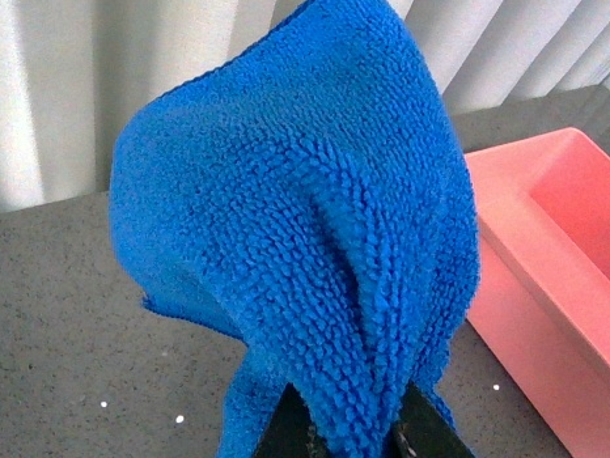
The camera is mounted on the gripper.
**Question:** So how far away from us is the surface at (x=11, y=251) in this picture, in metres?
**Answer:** Around 0.446 m.

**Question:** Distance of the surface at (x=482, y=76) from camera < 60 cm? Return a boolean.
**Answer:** False

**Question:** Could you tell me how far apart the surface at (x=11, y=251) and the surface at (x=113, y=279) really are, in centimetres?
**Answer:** approx 9.0 cm

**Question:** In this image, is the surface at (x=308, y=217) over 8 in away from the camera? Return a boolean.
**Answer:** False

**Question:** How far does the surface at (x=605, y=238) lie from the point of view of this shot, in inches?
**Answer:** The surface at (x=605, y=238) sits about 23.8 in away.

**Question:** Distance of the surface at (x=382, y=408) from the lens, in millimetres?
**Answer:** About 73 mm.

